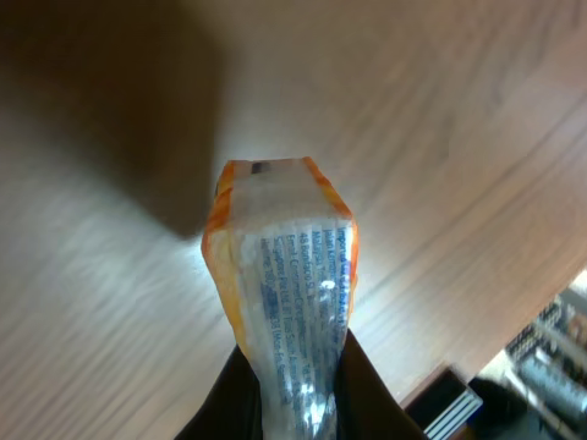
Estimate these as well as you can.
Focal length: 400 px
Q: Which one is more distant from the lens: the spot at pixel (345, 108) or the spot at pixel (502, 324)? Format: JSON
A: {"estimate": "spot at pixel (502, 324)"}
Q: Which one is more distant from the lens: the spot at pixel (116, 241) or the spot at pixel (487, 258)? Format: JSON
A: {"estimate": "spot at pixel (487, 258)"}
Q: Which one is more distant from the lens: the spot at pixel (168, 326) or the spot at pixel (558, 120)? Format: JSON
A: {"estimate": "spot at pixel (558, 120)"}
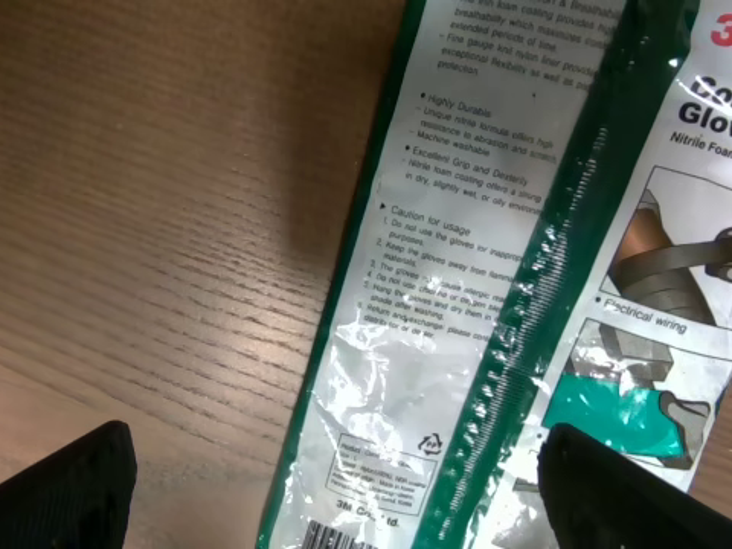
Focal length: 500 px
Q: Which one is more distant from the lens: the spot at pixel (407, 270) or the spot at pixel (593, 491)? Format: JSON
A: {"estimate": "spot at pixel (407, 270)"}
